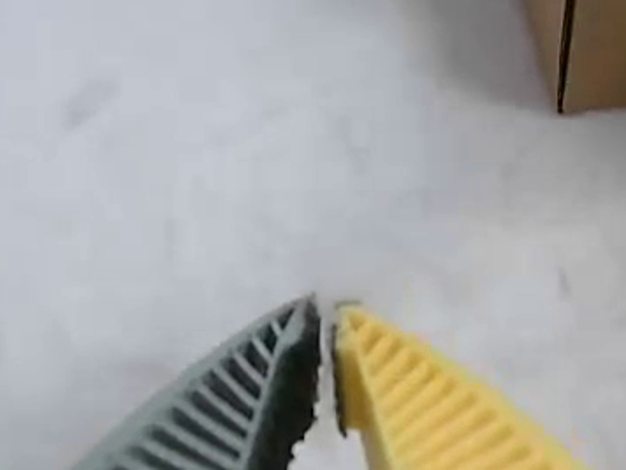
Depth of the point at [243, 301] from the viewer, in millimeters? 225
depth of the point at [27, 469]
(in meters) 0.212
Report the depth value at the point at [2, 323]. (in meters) 0.234
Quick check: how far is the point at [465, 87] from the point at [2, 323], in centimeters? 15.4
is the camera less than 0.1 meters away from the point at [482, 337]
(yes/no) no
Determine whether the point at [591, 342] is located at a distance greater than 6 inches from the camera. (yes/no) yes
